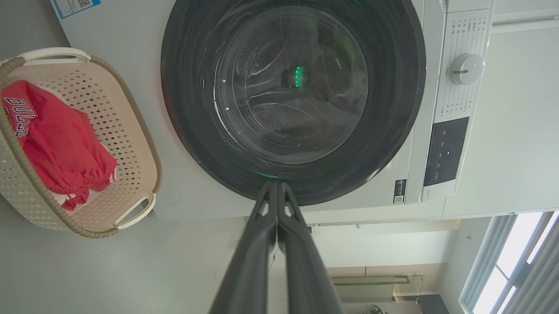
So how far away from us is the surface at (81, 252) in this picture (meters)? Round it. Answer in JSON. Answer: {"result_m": 0.41}
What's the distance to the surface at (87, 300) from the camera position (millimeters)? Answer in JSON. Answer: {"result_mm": 417}
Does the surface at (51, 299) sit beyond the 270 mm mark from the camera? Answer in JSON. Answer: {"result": true}
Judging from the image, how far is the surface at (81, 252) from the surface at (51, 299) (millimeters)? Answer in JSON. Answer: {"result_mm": 89}
